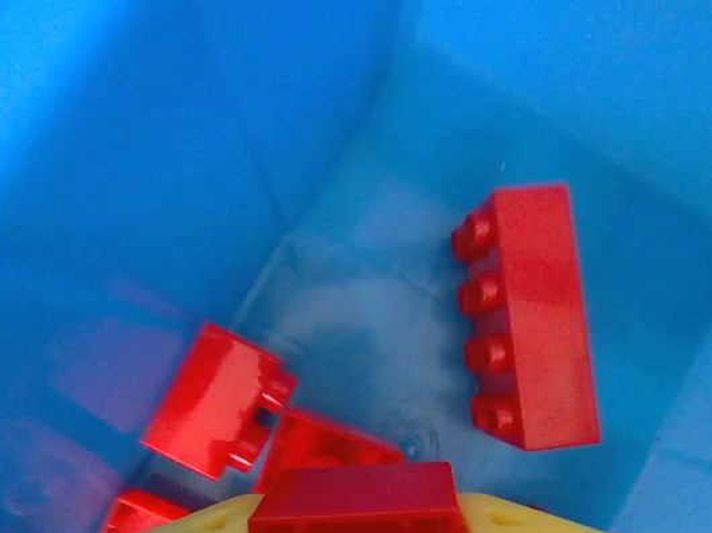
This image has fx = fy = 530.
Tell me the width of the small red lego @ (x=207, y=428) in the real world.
2.6 centimeters
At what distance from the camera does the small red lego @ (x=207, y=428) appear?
12.2 centimeters
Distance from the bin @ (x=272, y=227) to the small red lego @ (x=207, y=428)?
5.2 centimeters
